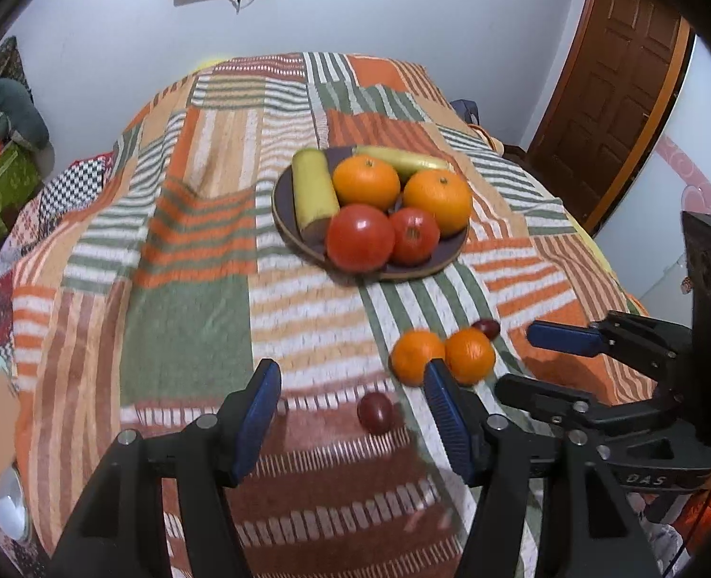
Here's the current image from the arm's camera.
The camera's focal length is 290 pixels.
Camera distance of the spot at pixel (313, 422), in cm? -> Maybe 15.5cm.
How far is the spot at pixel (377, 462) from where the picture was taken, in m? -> About 0.143m from the camera.
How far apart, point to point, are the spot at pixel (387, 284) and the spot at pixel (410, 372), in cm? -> It comes to 8.0cm.
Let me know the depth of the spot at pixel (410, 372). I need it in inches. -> Close to 6.6in.
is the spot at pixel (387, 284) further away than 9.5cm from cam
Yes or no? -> Yes
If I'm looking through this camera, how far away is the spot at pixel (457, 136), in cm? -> It's roughly 45.1cm from the lens.
